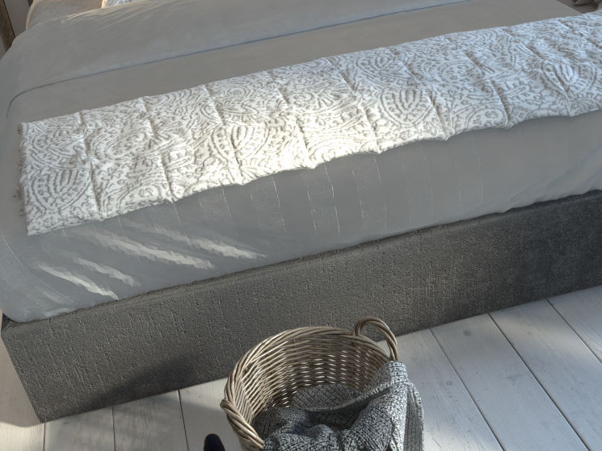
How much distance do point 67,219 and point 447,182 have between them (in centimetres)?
76

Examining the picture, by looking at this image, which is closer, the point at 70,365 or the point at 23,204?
the point at 23,204

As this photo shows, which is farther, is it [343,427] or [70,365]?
[70,365]

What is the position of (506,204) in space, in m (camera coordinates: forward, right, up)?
(1.59, 0.45, 0.05)

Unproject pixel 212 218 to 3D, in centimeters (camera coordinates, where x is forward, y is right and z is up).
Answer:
(140, -17, 1)

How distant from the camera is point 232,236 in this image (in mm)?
1428

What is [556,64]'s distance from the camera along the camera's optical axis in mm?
1578

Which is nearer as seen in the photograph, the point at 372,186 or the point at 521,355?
the point at 372,186

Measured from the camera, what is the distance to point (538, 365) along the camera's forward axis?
65.1 inches

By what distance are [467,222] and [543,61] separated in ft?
1.25

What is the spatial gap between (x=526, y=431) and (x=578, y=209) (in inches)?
20.1

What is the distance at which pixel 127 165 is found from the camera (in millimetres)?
1406

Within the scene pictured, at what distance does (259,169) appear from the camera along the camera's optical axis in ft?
4.60

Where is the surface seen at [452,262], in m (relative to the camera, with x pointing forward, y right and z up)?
(1.63, 0.34, -0.08)

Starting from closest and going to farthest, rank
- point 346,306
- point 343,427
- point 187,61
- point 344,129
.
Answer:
point 343,427 < point 344,129 < point 346,306 < point 187,61

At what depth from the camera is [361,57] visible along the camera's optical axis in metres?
1.66

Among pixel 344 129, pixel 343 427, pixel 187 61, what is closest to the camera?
pixel 343 427

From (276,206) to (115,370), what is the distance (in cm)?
52

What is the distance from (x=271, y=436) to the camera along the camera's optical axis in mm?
1178

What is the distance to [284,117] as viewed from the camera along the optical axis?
1.47 meters

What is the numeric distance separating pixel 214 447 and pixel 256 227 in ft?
1.48

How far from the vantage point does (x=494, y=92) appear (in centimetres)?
151

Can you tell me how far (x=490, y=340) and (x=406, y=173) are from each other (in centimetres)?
52
